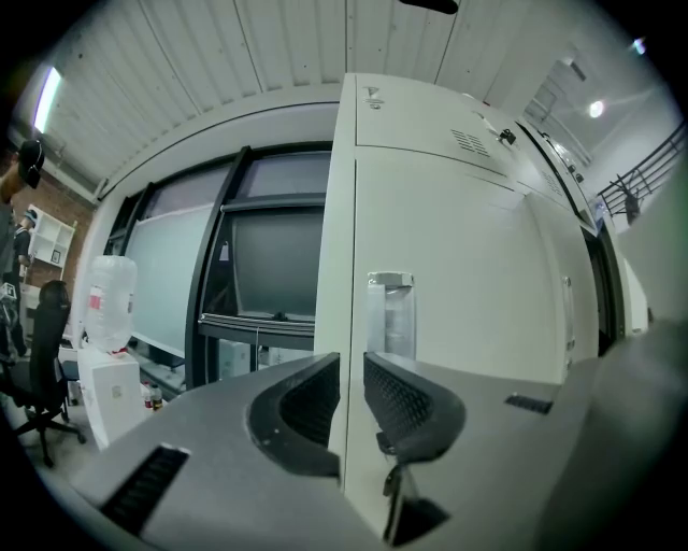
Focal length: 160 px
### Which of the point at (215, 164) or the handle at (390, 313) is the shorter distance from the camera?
That would be the handle at (390, 313).

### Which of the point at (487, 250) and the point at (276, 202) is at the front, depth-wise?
The point at (487, 250) is the nearer one.

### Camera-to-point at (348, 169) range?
Somewhere near 7 inches.

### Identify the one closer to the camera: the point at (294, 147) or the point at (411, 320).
The point at (411, 320) is closer to the camera.

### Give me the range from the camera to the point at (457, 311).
Looks like 5 inches.

